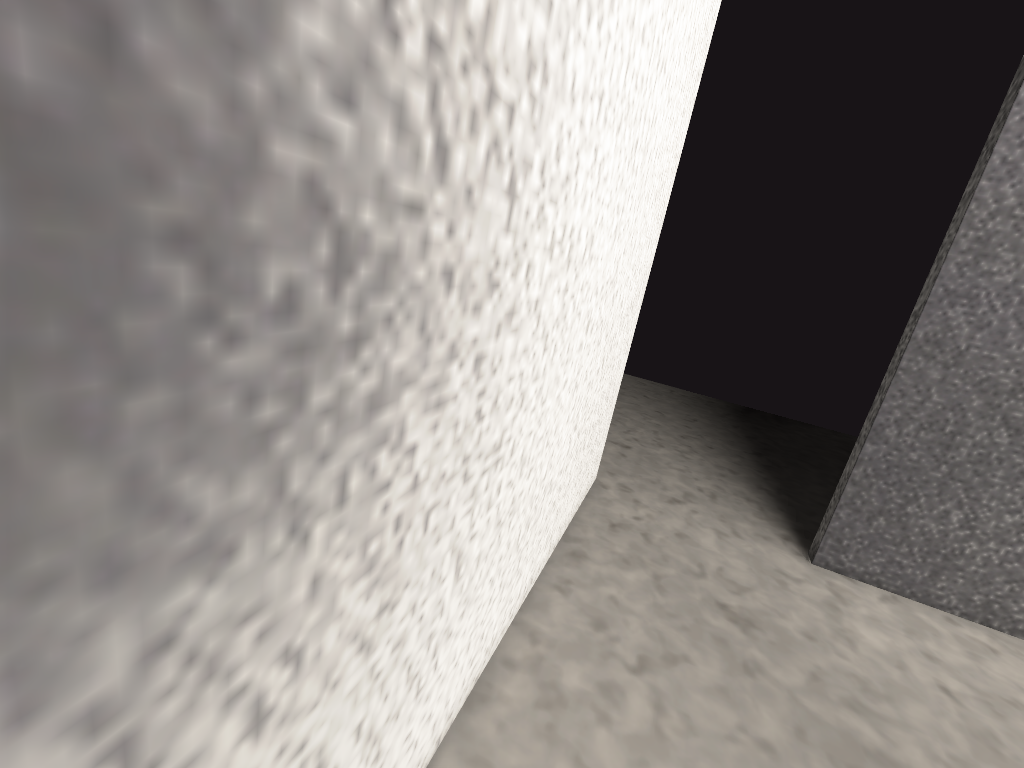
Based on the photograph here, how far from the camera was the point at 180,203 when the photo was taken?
11.5 centimetres

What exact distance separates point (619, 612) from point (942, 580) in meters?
0.646

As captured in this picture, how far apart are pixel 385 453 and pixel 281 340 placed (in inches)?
3.66

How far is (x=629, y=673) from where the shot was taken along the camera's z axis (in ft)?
2.008

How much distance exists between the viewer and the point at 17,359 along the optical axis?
0.313 feet

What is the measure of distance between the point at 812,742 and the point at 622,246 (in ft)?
2.165

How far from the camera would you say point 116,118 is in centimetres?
9.9

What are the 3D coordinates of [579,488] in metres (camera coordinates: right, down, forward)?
(0.132, 0.204, 0.913)

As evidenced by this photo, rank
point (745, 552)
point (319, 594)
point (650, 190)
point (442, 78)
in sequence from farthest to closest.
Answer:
point (745, 552), point (650, 190), point (319, 594), point (442, 78)

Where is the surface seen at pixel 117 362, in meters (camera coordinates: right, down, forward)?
(-0.095, -0.005, 0.112)

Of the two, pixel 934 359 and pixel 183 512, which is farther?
pixel 934 359

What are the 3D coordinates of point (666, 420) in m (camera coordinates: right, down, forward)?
(0.553, 0.131, 1.674)

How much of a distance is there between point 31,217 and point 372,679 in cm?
29.5

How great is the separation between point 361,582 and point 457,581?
6.28 inches

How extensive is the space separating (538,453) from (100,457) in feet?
1.429

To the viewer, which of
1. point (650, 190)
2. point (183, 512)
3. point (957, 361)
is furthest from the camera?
point (957, 361)

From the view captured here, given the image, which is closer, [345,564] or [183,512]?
[183,512]

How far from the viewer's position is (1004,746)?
2.003 ft

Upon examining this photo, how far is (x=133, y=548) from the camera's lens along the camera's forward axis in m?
0.128

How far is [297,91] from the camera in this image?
135mm

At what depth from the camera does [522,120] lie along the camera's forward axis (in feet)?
0.880

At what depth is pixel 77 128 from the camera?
94mm

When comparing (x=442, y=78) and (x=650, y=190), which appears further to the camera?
(x=650, y=190)
